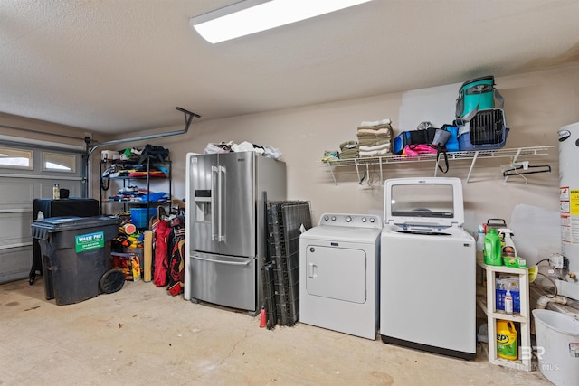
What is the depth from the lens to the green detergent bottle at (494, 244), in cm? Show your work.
Edges: (491, 228), (493, 265)
Real size parallel to the image plane: about 28.9 cm
Apparent size = sqrt((493 - 491)^2 + (265 - 228)^2) = 37 px
Focal length: about 250 px
Depth = focal length * real size / apparent size = 250 * 28.9 / 37 = 195.3 cm
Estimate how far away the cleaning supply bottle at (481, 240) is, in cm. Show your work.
Edges: (482, 223), (480, 252)
Real size parallel to the image plane: about 25.4 cm
Apparent size = sqrt((482 - 480)^2 + (252 - 223)^2) = 29 px
Depth = focal length * real size / apparent size = 250 * 25.4 / 29 = 219.0 cm
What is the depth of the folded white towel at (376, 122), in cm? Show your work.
Edges: (359, 125), (391, 121)
Real size parallel to the image plane: about 33.4 cm
Apparent size = sqrt((391 - 359)^2 + (125 - 121)^2) = 32 px
Depth = focal length * real size / apparent size = 250 * 33.4 / 32 = 260.9 cm
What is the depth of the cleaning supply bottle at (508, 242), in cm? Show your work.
Edges: (505, 227), (510, 257)
Real size parallel to the image plane: about 23.7 cm
Apparent size = sqrt((510 - 505)^2 + (257 - 227)^2) = 30 px
Depth = focal length * real size / apparent size = 250 * 23.7 / 30 = 197.5 cm
